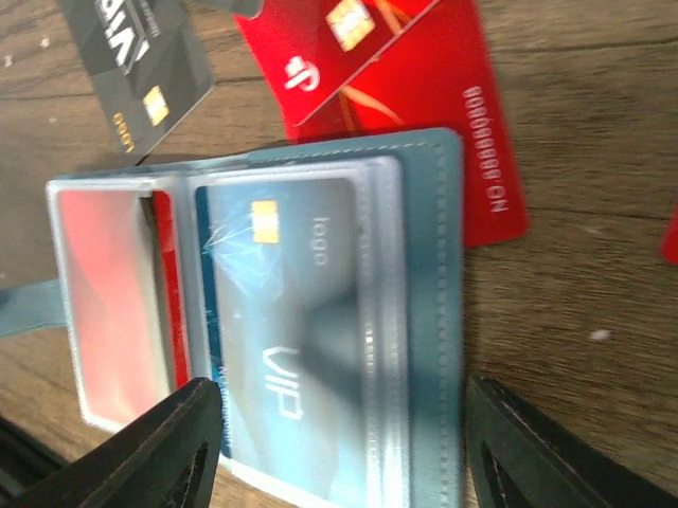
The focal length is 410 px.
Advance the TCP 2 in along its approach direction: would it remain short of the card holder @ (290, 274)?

No

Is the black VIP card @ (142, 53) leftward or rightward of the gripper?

Left

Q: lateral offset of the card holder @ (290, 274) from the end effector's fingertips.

Left: 1.3 cm

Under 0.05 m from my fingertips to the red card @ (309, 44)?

No

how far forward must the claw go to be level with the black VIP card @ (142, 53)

Approx. 8.1 cm

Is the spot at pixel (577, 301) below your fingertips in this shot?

No

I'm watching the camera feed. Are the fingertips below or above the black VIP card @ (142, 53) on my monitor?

Below

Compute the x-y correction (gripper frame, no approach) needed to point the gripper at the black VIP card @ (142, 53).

Left: 6.8 cm, up: 7.4 cm

